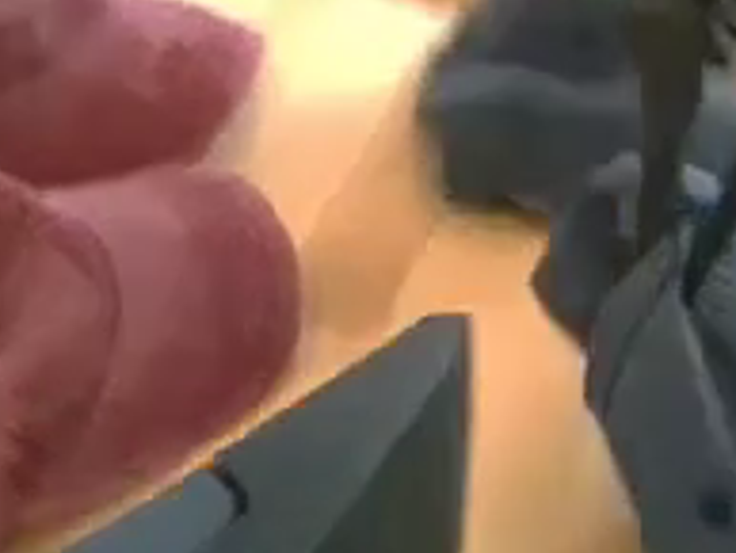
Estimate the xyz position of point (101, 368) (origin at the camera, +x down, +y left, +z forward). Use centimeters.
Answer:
(3.0, 8.9, 44.7)

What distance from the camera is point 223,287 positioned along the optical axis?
19.18 inches

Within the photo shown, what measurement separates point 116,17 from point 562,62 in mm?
210

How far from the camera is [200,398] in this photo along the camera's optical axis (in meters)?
0.473

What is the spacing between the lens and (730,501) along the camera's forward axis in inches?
13.06

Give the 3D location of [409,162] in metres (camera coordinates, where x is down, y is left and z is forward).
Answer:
(-0.057, -0.023, 0.610)

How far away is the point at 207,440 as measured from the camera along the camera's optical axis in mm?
479

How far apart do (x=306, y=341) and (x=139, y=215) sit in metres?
0.086

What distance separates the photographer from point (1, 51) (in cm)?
54.7

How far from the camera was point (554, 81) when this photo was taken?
22.62 inches

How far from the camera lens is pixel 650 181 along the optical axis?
0.344 meters

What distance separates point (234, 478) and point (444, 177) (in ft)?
1.720

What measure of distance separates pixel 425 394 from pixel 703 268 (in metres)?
0.267

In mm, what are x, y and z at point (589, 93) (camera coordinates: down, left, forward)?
(-87, -106, 575)

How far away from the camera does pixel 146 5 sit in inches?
23.49

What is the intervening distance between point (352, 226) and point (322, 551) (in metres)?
0.510

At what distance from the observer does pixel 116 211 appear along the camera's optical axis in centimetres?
49.5
